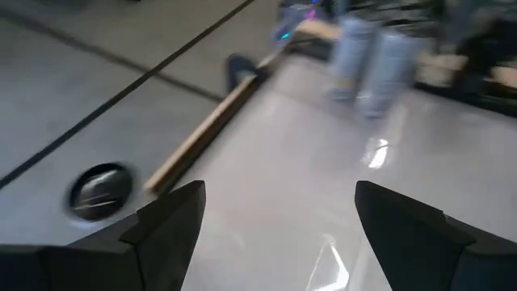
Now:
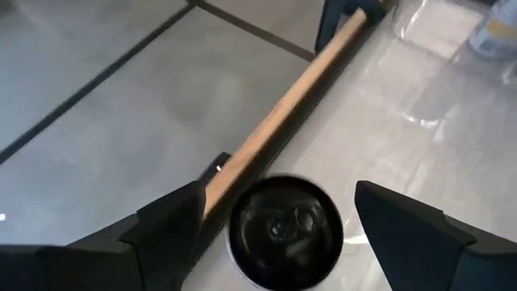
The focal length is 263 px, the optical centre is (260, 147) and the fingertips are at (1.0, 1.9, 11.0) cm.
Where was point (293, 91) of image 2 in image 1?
[193, 134]
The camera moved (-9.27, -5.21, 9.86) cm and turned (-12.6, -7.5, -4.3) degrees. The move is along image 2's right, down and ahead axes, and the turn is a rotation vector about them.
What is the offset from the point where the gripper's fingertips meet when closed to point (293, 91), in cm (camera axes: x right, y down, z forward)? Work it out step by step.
Same point in image 1: (193, 134)
Lens distortion: small
Without the rotation = (193, 134) rotated by (12.6, 7.5, 4.3) degrees = (230, 72)
Parallax in x = 230 - 293 = -63 px
Pixels from centre = 230 - 260 = -30 px
Depth = (focal length × move right - pixels from centre × move ahead) / parallax = (263 × (-9.27) - (-30) × 9.86) / (-63) = (-2438.01 - (-295.8)) / (-63) = -2142.21 / (-63) = 34.0 cm
Right of the camera = (x - centre x) × depth / focal length = (293 - 260) × 34.0 / 263 = 4.3 cm
Down from the camera = (y - centre y) × depth / focal length = (91 - 147) × 34.0 / 263 = -7.2 cm
Offset = (right, down, depth) - fingertips = (4.3, -7.2, 34.0) - (1.0, 1.9, 11.0) = (3.3, -9.1, 23.0) cm
Between the fingers? no
